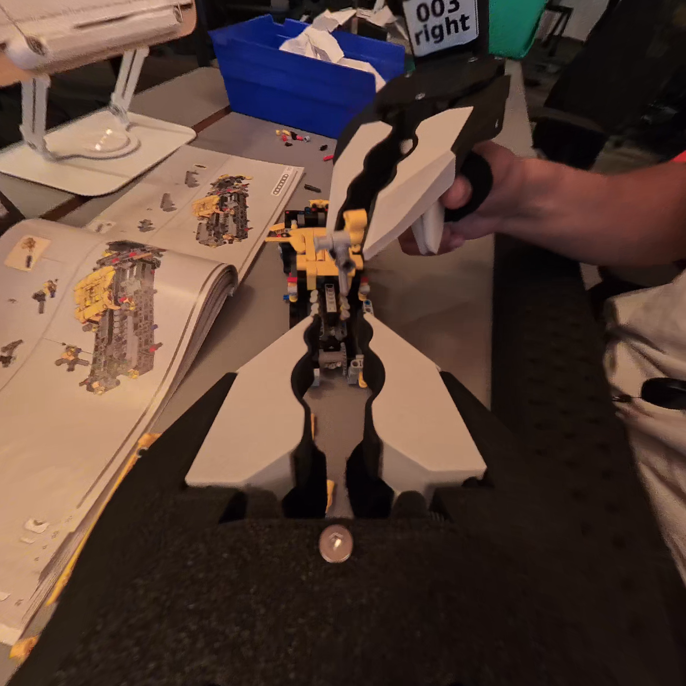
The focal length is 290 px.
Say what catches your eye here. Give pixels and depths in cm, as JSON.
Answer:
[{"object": "open instruction booklet", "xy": [111, 315], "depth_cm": 24.0}, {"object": "blue bin", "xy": [297, 85], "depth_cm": 47.1}]

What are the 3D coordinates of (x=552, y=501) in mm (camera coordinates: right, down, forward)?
(43, 33, 60)

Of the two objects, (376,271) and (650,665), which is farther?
(376,271)

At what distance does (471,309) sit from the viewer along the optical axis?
0.319 meters

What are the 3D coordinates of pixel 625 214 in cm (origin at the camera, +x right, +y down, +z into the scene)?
(26.9, -12.2, 27.4)

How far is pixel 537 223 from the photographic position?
26.5 cm

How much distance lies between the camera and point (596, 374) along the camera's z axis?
25.9 centimetres

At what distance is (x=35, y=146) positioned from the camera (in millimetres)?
366

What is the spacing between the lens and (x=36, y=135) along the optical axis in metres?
0.352

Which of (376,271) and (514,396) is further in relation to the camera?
(376,271)

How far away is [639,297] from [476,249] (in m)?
0.181

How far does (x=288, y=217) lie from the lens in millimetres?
348

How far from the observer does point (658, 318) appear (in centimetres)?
28.7

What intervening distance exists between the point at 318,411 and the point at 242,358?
0.275 feet

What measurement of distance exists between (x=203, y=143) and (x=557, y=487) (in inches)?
24.47

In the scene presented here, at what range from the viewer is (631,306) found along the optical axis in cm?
32.3

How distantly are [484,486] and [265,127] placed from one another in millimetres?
644

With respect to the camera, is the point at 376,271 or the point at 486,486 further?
the point at 376,271
